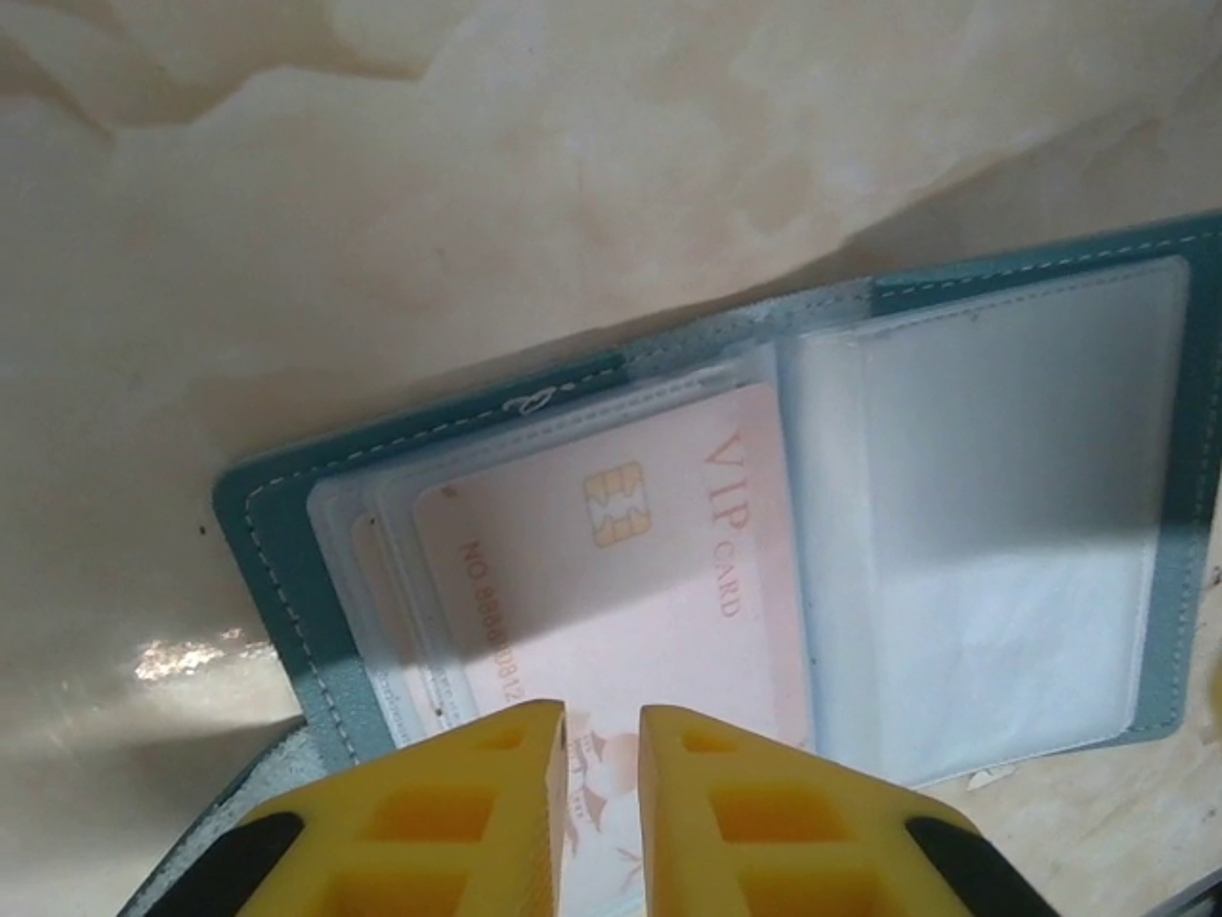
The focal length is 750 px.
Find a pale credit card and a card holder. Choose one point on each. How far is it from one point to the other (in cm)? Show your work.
Pale credit card: pixel (613, 568), depth ≈ 11.1 cm
Card holder: pixel (990, 478), depth ≈ 12.2 cm
Gap in the image plane ≈ 6.3 cm
Depth gap = 12.2 - 11.1 = 1.1 cm
Distance = √(gap in the image plane² + depth gap²) = √(6.3² + 1.1²) = 6.4 cm
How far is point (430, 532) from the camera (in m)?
0.099
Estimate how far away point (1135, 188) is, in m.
0.140
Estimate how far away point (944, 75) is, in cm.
11.7
